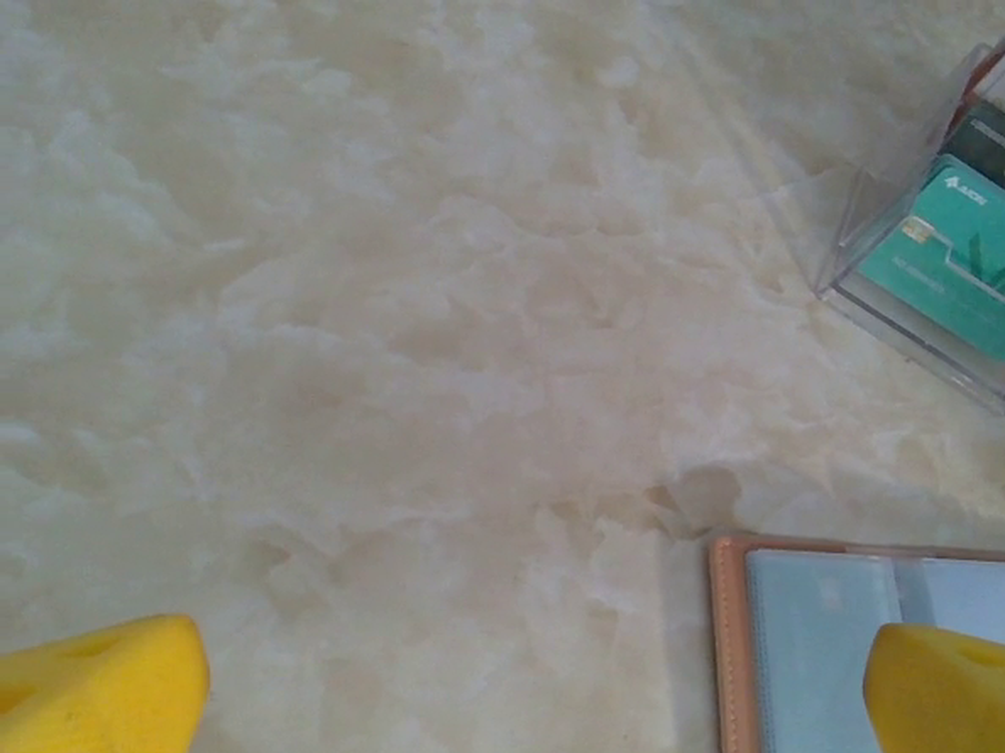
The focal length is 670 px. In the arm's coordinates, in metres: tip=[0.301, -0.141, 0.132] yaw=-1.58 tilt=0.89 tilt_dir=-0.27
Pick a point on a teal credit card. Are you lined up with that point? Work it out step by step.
Teal credit card: pixel (975, 261)
Spot straight below the gripper: (412, 671)
Gap right in the picture ~ 0.219 m
Gap up in the picture ~ 0.164 m
Picture right, in the arm's axes = (cos(yaw), sin(yaw)) = (cos(-1.58), sin(-1.58)) = (-0.009, -1.000)
Picture up, in the arm's axes = (-sin(yaw), cos(yaw)) = (1.000, -0.009)
Move = gap right * picture right + gap up * picture up = 0.219 * (-0.009, -1.000) + 0.164 * (1.000, -0.009) = (0.162, -0.220) m
New position = tip + move = (0.301, -0.141) + (0.162, -0.220) = (0.463, -0.361) m
Distance to move = sqrt(0.162**2 + (-0.220)**2) = 0.273 m
Lined up (within 0.02 m)? 0.273 >= 0.02, so no
